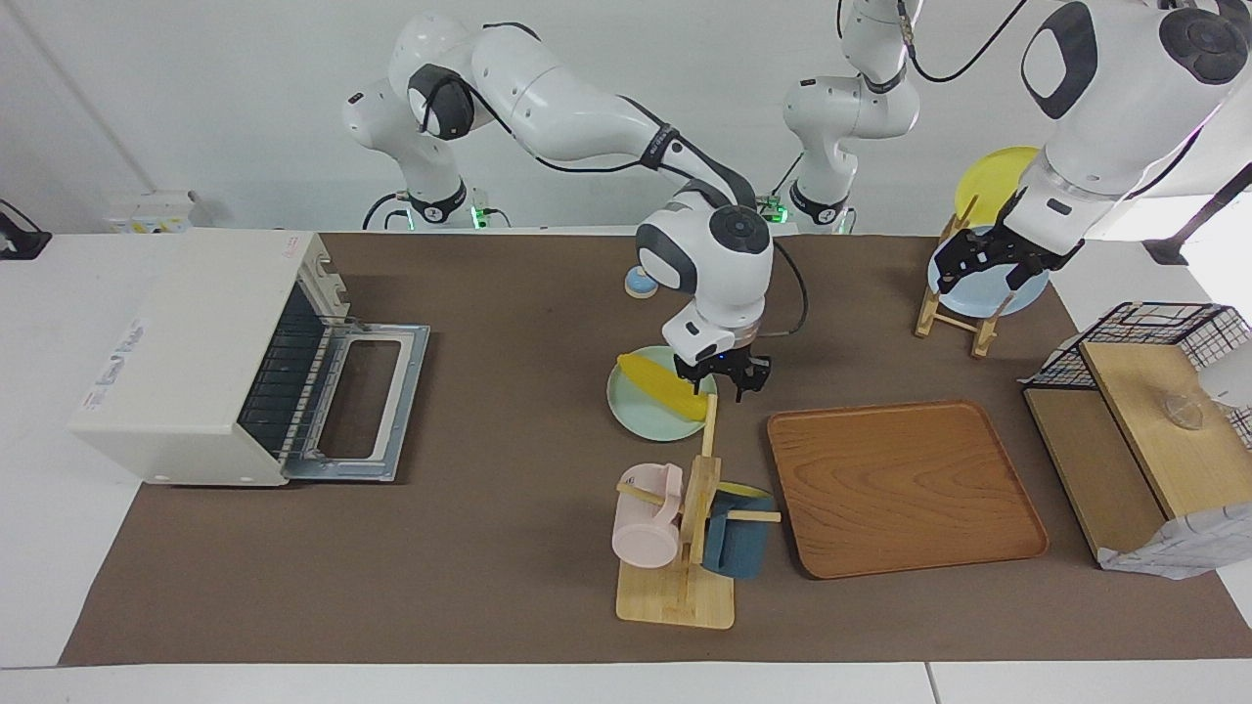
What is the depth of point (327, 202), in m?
1.915
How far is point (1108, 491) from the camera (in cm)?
92.0
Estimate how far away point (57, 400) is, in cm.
98.8
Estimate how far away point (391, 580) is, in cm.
84.1
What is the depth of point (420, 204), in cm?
127.2
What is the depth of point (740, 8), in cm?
148.6
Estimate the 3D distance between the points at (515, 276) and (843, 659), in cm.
83.8
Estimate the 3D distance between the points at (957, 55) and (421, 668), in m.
1.861
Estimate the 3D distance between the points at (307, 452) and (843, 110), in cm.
108.6
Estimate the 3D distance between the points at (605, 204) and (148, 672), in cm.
159.1
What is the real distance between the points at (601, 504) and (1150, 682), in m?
0.760
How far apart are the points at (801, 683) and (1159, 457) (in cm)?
56.2
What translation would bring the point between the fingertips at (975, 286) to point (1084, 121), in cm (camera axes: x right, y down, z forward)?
-4.1, -12.0, -23.7
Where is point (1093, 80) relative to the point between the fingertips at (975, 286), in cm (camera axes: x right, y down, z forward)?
-3.8, -15.4, -24.3
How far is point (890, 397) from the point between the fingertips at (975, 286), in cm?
29.7
